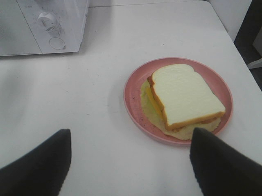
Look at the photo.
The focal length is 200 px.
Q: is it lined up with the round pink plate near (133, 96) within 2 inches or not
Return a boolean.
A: False
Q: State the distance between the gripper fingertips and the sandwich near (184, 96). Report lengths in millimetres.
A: 272
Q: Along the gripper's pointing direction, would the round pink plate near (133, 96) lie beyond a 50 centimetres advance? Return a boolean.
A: False
